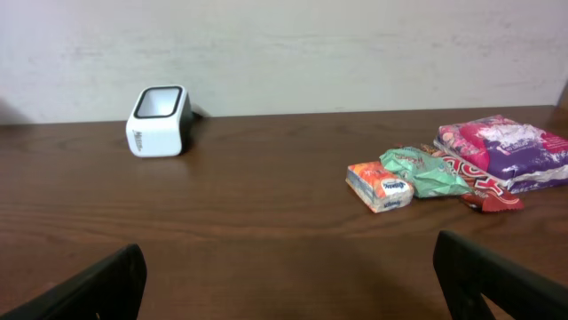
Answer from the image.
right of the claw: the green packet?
Yes
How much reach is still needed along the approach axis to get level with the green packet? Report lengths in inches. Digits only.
9.6
